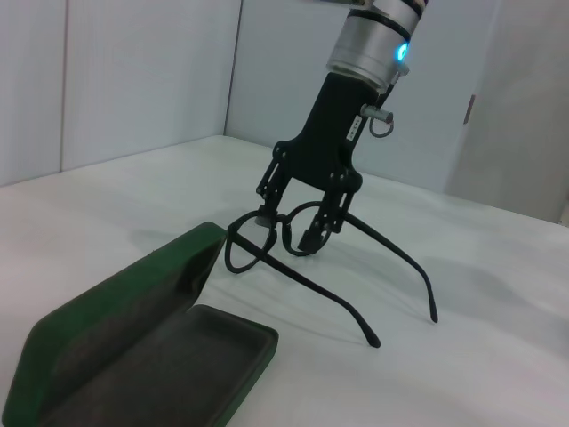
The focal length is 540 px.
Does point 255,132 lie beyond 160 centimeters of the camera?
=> nope
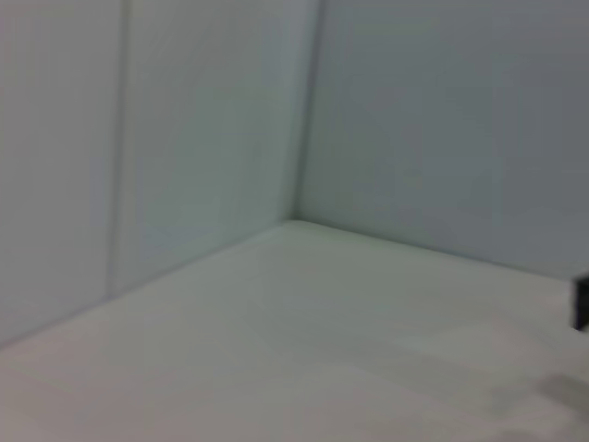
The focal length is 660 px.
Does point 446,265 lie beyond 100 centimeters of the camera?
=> nope
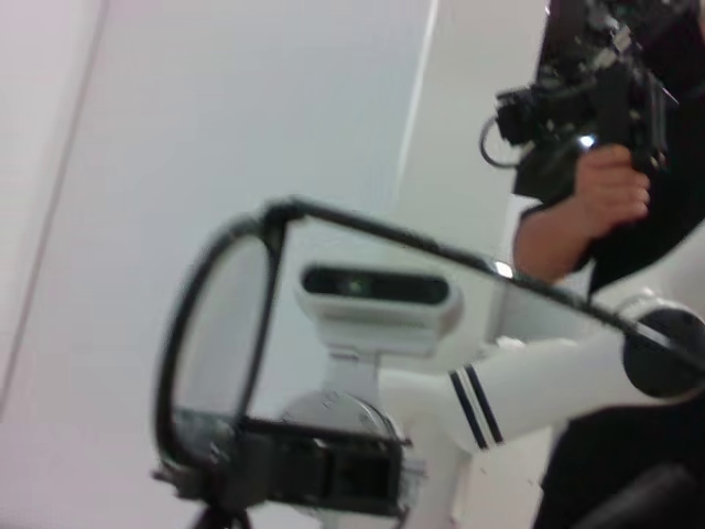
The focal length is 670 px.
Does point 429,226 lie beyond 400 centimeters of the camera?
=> nope
